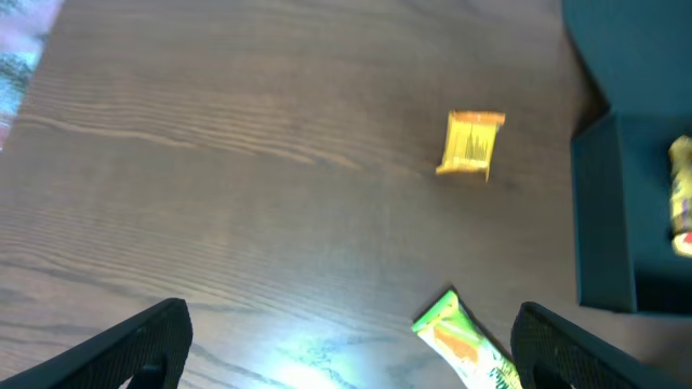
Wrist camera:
jaw tips to the yellow Apollo packet at column 471, row 125 forward along the tool axis: 0.316 m
distance, fingertips to the green packet at column 446, row 327: 0.294 m
lateral gap from the gripper to the yellow Apollo packet at column 471, row 125: 0.138 m right
